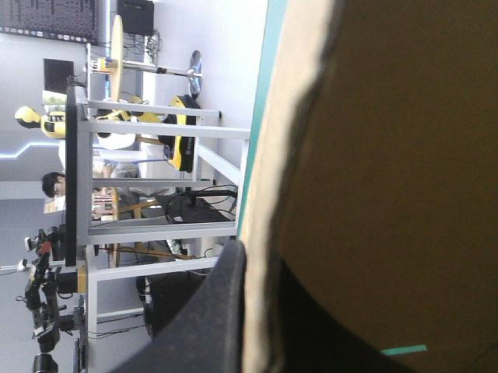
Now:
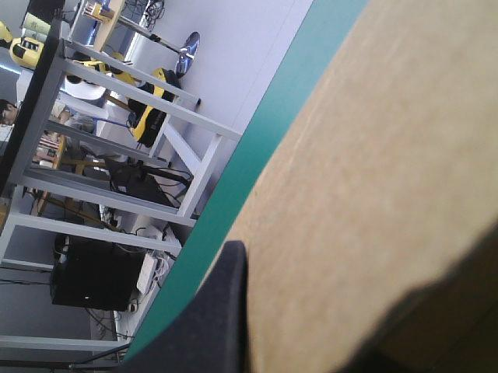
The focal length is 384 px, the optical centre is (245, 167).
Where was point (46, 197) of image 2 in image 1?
[117, 248]
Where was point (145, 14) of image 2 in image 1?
[146, 51]
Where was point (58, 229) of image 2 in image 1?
[136, 273]
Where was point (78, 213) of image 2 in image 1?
[149, 253]
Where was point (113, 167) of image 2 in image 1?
[164, 202]
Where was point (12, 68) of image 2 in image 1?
[51, 142]
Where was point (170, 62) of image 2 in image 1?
[182, 87]
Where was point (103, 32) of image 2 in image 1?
[114, 82]
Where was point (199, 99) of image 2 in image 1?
[220, 112]
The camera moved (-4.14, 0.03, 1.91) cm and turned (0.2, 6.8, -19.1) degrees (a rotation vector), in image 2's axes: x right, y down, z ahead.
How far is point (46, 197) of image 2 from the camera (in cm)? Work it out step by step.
Same point in image 1: (117, 248)
Lens distortion: small
With the camera's turn undone = (117, 248) rotated by (-0.2, -6.8, 19.1) degrees = (44, 197)
Shift in x = 44 - 46 = -2 px, too small to triangulate
Estimated depth: about 302.2 cm
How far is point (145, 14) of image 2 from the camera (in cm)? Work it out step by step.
Same point in image 1: (146, 51)
Lens distortion: small
With the camera's turn undone = (146, 51) rotated by (-0.2, -6.8, 19.1) degrees = (142, 14)
Shift in x = 142 - 145 = -3 px, too small to triangulate
Estimated depth: about 478.8 cm
